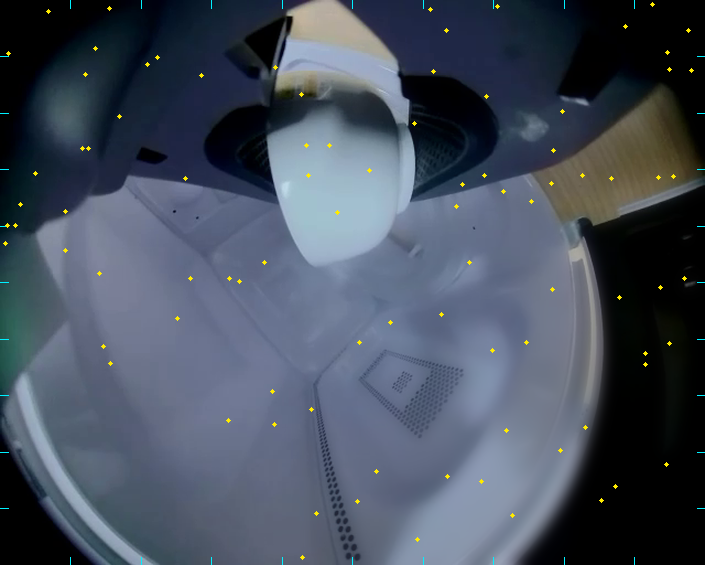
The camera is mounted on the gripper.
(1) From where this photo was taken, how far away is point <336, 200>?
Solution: Approx. 2.4 inches.
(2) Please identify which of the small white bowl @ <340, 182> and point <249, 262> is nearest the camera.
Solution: The small white bowl @ <340, 182>.
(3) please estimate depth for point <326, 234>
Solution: Approx. 2.6 inches.
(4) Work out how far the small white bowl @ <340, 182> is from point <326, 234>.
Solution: Approx. 0.8 inches.
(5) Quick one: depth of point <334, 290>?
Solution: Approx. 10.7 inches.
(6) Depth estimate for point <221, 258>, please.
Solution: Approx. 8.9 inches.
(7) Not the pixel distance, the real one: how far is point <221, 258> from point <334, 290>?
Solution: Approx. 7.6 inches.
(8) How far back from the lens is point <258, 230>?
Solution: Approx. 10.1 inches.
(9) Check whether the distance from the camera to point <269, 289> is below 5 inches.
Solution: No.
